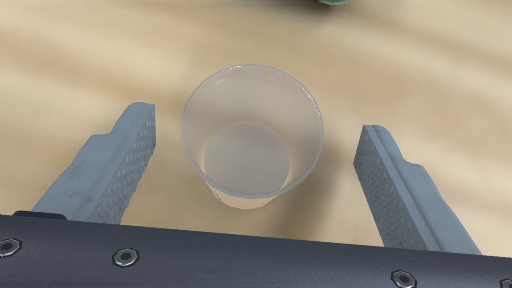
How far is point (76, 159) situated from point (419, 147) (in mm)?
153

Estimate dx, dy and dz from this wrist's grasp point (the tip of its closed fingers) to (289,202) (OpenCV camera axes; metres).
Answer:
(0.015, 0.031, 0.014)

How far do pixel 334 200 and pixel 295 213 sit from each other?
19 millimetres

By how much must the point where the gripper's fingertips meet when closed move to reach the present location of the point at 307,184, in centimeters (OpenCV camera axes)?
(2.3, 2.3, 1.7)

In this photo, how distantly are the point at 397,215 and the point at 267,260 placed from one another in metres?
0.06

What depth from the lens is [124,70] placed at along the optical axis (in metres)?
0.19

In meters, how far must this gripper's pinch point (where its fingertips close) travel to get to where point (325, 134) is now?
0.04

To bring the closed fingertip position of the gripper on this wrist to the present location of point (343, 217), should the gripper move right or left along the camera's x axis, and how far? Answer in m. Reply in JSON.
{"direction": "right", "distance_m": 0.039}

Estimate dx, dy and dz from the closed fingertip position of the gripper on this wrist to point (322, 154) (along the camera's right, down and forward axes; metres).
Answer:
(0.031, 0.009, 0.022)

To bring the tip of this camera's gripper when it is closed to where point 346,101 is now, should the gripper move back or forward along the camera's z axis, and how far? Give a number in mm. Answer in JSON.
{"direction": "forward", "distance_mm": 32}

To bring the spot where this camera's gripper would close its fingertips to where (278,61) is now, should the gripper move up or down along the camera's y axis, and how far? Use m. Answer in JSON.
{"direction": "up", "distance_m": 0.039}

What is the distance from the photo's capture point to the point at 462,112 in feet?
0.65

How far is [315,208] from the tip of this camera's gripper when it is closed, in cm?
4.5

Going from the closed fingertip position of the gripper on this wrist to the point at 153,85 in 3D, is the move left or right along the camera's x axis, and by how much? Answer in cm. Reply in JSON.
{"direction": "left", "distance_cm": 5.1}

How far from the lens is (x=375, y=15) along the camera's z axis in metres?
0.21

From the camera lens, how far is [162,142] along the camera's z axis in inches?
7.19

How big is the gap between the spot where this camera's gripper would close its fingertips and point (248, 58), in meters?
0.05

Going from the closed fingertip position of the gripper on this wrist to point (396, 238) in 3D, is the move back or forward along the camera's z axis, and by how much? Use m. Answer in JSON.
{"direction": "back", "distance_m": 0.046}

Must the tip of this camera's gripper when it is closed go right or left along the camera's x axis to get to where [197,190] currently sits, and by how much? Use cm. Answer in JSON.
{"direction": "left", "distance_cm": 2.7}

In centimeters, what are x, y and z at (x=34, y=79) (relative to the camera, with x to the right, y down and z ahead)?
(-10.7, -3.1, 18.8)
